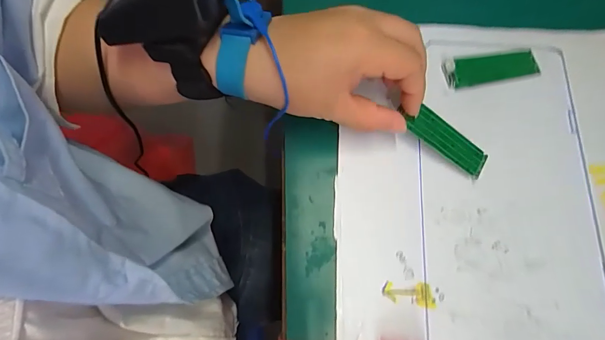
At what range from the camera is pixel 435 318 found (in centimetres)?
22.3

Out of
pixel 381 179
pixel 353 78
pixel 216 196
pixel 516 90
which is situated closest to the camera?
pixel 353 78

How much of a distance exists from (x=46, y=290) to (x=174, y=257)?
117 mm

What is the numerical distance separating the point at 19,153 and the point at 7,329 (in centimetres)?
7.2

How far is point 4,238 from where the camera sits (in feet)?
0.430

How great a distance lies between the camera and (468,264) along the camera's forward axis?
0.234 meters

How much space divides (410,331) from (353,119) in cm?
14.0

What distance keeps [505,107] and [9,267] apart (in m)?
0.311

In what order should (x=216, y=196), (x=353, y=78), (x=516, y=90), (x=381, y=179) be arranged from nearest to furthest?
(x=353, y=78) < (x=381, y=179) < (x=516, y=90) < (x=216, y=196)

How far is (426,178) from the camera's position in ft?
0.806

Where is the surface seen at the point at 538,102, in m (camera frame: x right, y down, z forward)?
(0.183, -0.052, 0.272)

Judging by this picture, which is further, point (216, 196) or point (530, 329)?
point (216, 196)

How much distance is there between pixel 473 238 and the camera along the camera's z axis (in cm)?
23.9

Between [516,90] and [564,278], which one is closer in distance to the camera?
[564,278]

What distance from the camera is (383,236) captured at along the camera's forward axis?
24.2 centimetres

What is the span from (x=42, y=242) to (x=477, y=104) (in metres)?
0.285

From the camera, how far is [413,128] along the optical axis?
247 mm

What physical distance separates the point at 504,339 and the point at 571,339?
4.1 centimetres

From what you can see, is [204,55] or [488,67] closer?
[204,55]

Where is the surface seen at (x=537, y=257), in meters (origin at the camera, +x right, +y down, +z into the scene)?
(0.157, 0.058, 0.234)

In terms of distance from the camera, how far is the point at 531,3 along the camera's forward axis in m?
0.350

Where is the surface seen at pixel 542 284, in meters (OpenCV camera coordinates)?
(0.156, 0.075, 0.228)

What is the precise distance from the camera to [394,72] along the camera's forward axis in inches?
8.31
